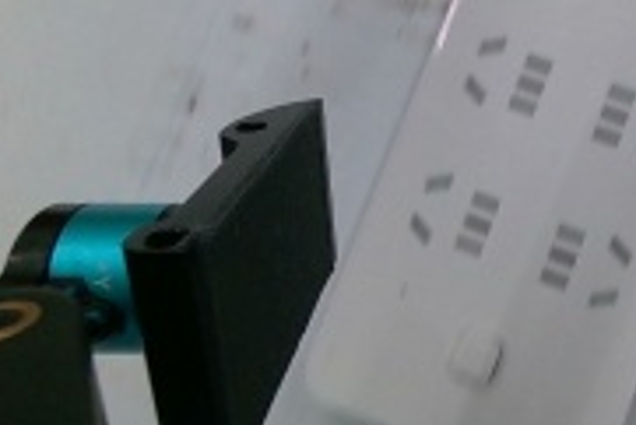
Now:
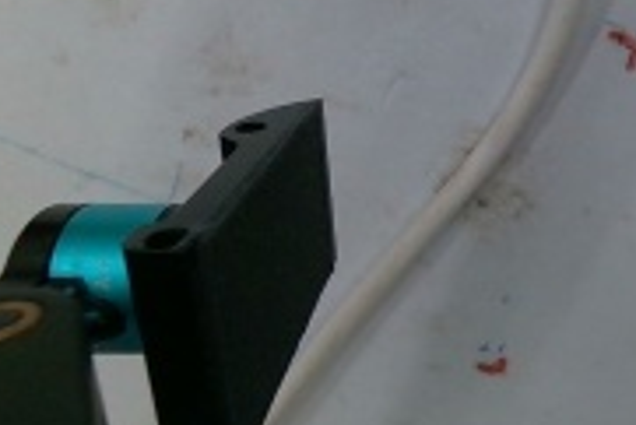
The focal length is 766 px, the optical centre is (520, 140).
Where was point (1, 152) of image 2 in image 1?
out of view
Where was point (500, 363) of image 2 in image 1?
out of view
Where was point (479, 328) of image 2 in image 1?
out of view
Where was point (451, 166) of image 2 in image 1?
out of view
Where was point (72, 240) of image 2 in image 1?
on the gripper
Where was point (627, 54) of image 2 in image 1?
out of view
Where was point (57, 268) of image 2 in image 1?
on the gripper
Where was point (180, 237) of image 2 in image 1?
on the gripper
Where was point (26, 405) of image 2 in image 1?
on the gripper
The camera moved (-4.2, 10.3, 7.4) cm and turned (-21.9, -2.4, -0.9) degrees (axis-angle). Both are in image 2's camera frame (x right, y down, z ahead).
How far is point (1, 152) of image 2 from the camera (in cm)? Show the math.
Same point in image 1: out of view, so can't triangulate
Estimated depth ≈ 21.6 cm
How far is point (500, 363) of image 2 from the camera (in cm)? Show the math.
Same point in image 1: out of view, so can't triangulate
Estimated depth ≈ 21.8 cm
